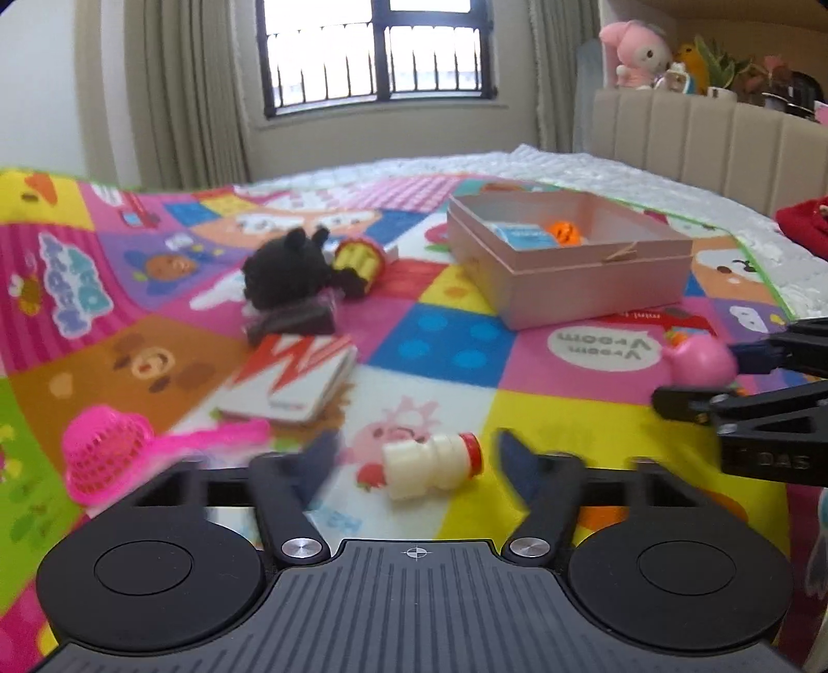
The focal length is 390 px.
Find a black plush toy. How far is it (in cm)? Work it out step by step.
Location: (289, 269)
Edges: (296, 228), (306, 298)
Size in the image = sqrt((306 - 296)^2 + (298 - 228)^2) = 71 px
Physical size: about 6.2 cm
Depth = focal length * physical size / size in the image = 390 * 6.2 / 71 = 34.1 cm
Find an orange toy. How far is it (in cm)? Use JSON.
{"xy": [567, 234], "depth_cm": 42.2}
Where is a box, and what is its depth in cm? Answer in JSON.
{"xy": [631, 262], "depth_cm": 28.2}
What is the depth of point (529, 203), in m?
0.439
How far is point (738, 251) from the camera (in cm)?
38.2
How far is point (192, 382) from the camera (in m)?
0.270
